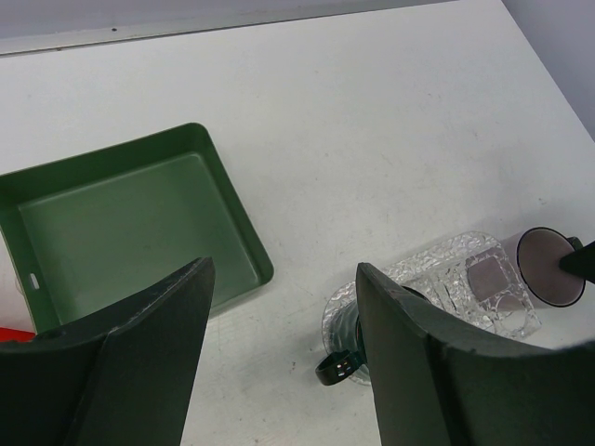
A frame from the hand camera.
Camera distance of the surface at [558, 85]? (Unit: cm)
66.5 centimetres
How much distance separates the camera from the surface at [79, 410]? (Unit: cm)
6.3 centimetres
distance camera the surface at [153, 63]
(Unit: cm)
45.0 centimetres
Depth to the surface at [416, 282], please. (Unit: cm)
44.4 centimetres
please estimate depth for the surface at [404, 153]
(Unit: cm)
50.5 centimetres
